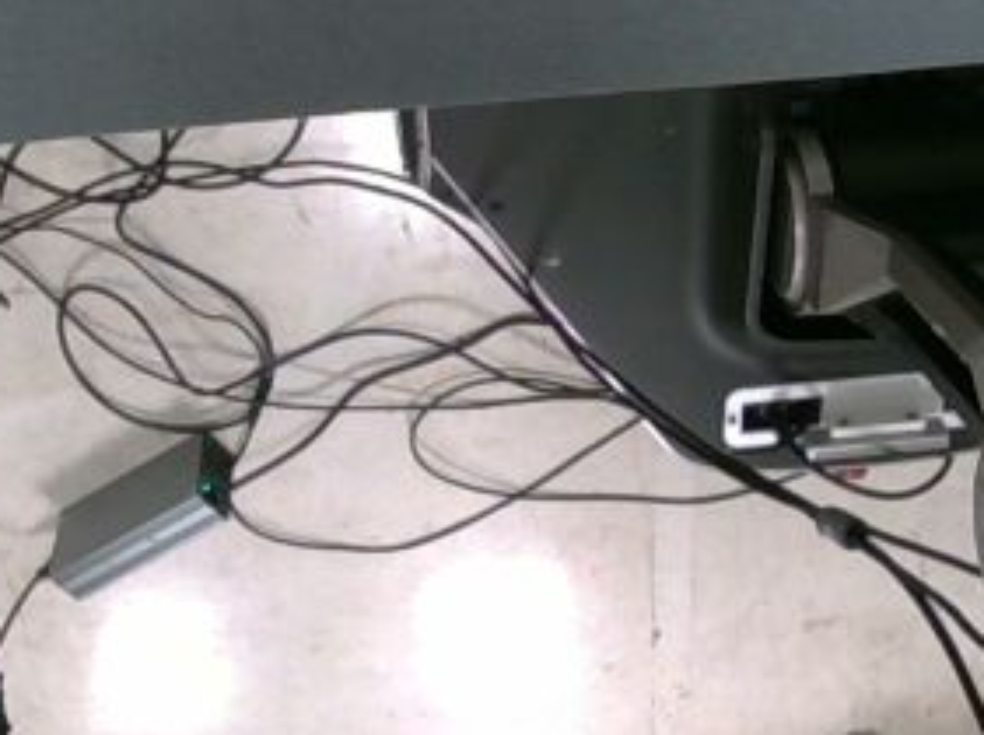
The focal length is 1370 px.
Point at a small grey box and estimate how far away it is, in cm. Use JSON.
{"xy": [138, 526], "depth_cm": 138.0}
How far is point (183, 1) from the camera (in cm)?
19.8
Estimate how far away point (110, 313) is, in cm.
132.4
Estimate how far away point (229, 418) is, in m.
1.419
